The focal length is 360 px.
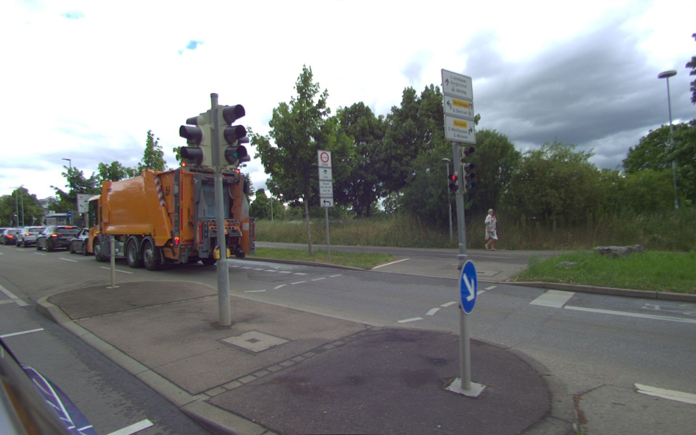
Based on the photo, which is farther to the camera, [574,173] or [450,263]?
[574,173]

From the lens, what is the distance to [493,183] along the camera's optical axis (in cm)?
1692

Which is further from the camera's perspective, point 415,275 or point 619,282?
point 415,275

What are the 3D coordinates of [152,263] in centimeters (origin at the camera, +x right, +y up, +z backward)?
(-626, -153, -1193)

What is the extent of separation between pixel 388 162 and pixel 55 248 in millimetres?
21049

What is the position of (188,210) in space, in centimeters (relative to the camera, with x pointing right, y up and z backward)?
(-470, 18, -1101)

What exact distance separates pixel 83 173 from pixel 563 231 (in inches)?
1571

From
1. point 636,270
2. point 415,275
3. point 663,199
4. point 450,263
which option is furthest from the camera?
point 663,199

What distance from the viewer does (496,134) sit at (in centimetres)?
1722

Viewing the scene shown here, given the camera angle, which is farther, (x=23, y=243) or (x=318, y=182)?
(x=23, y=243)

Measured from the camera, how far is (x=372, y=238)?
19338mm

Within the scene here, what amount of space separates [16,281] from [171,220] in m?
4.59

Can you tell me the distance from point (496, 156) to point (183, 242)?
13702 mm

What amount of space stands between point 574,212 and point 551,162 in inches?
89.6

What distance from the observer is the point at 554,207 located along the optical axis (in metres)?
16.5

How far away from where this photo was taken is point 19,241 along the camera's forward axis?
1123 inches

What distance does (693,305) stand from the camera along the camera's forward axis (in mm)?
6076

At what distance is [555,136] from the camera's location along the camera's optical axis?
15.7 metres

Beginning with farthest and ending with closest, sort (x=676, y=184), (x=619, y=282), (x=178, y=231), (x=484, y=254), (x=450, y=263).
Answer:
(x=676, y=184) → (x=484, y=254) → (x=450, y=263) → (x=178, y=231) → (x=619, y=282)

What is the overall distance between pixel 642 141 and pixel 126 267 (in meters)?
50.3

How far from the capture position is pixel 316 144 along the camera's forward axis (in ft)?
46.8

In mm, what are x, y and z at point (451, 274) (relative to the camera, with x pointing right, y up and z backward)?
(2924, -1533, -9738)

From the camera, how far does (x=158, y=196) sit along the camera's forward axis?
11.6 meters
